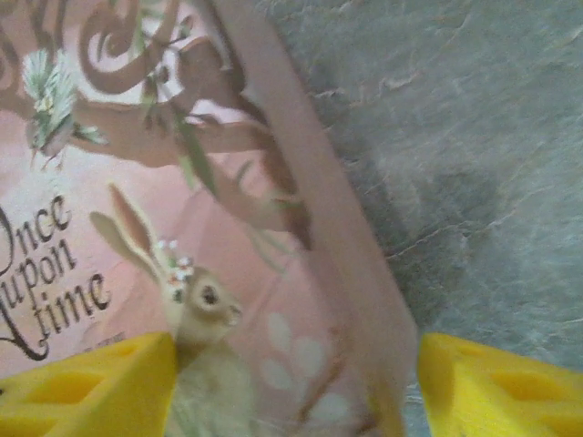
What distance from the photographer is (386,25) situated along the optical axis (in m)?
0.151

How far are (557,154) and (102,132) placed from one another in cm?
15.3

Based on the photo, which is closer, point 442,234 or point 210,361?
point 210,361

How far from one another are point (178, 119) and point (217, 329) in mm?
54

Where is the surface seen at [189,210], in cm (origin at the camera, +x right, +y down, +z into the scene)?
(-2.7, -0.1, 9.1)

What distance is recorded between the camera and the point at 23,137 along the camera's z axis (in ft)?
0.376

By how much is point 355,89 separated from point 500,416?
0.134 meters

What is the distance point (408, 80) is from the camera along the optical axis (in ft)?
0.486

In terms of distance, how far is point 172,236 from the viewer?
9.4 cm

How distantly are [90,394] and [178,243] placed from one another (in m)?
0.040

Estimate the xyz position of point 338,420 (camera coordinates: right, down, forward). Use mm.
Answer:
(10, 47, 81)

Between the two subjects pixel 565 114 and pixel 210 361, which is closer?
pixel 210 361

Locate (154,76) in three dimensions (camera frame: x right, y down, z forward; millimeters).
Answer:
(-37, -37, 93)

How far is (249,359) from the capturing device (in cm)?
8.7

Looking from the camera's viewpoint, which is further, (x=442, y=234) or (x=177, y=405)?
(x=442, y=234)

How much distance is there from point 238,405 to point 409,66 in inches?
5.49

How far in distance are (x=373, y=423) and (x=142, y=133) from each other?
0.092m

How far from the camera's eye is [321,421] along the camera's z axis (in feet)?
0.269

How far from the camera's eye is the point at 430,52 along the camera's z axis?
144 mm

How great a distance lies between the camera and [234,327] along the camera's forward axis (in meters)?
0.088

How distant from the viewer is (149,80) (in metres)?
0.094
